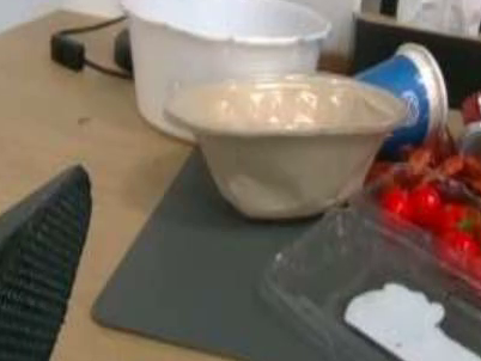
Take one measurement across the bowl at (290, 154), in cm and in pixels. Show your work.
Physical size ~ 11.8 cm
Opposite edges: (283, 77), (296, 216)
Apparent size = sqrt((296 - 283)**2 + (216 - 77)**2) = 140 px
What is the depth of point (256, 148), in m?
0.42
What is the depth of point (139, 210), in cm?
44.8
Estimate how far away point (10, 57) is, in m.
0.72
